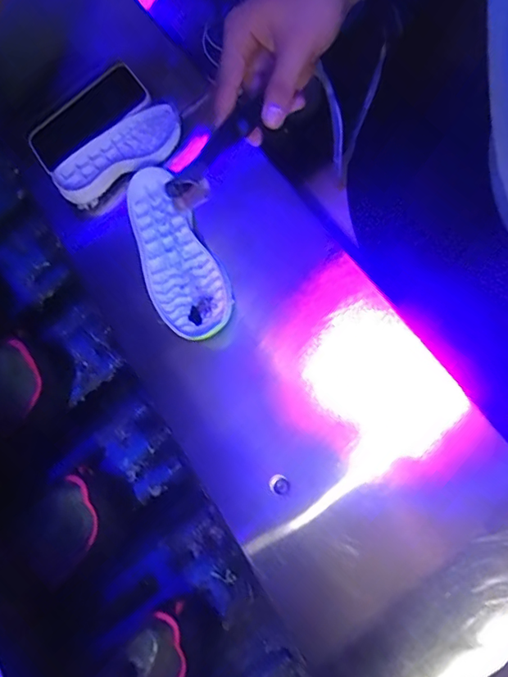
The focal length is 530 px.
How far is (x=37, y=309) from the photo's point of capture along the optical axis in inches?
26.17

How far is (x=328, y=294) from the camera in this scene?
0.514 meters

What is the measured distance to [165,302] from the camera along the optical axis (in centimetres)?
55.0

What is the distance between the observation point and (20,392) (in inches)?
21.95

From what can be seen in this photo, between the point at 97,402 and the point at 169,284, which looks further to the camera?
the point at 97,402

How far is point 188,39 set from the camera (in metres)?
0.740

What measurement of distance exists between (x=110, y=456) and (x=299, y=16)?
446 millimetres

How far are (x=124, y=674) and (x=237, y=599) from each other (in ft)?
0.399

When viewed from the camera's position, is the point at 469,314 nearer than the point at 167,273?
No

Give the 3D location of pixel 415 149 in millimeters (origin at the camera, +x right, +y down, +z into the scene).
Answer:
(214, -249, 700)

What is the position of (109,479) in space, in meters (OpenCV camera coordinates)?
(-0.156, 0.152, 0.573)

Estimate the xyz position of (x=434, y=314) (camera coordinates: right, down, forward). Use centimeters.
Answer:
(24.2, -3.2, 71.0)

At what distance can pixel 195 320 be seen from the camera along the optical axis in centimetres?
52.9

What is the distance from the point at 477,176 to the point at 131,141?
0.441 meters

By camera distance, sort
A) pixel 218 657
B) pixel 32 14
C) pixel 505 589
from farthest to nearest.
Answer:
1. pixel 32 14
2. pixel 505 589
3. pixel 218 657

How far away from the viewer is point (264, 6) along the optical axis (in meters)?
0.383

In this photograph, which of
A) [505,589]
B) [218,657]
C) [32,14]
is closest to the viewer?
[218,657]

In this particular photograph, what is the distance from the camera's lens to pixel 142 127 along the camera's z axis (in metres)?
0.617

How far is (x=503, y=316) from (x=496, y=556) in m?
0.281

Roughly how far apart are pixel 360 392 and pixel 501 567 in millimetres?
294

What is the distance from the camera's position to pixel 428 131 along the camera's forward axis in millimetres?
692

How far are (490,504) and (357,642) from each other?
8.47 inches

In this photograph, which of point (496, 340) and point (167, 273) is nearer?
point (167, 273)
